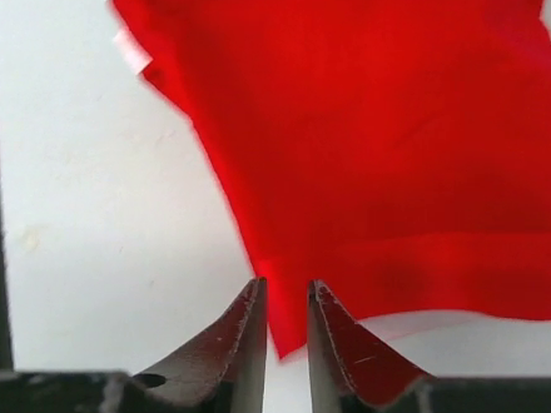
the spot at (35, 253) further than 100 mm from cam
yes
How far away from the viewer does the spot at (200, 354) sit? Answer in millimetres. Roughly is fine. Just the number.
88
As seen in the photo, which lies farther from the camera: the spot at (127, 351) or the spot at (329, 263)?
spot at (127, 351)
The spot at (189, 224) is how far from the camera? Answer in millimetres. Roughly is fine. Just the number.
253
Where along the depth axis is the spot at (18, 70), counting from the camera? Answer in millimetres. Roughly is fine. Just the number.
266
